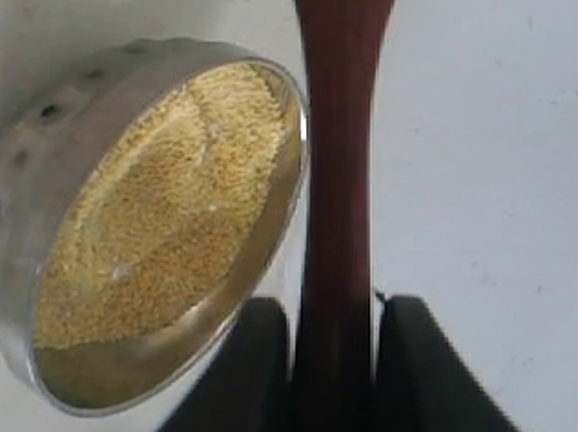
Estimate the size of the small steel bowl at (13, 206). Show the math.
True size ≈ 12.4 cm
Edge pixels: (21, 377), (231, 46)
Apparent size = sqrt((231 - 21)^2 + (377 - 46)^2) = 392 px
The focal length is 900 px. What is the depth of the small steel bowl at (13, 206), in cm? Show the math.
Depth = focal length * true size / apparent size = 900 * 12.4 / 392 = 28.5 cm
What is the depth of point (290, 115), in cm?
35.5
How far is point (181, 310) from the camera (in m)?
0.360
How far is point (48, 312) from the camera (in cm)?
30.9
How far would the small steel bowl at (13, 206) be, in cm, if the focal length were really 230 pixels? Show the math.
Depth = focal length * true size / apparent size = 230 * 12.4 / 392 = 7.3 cm
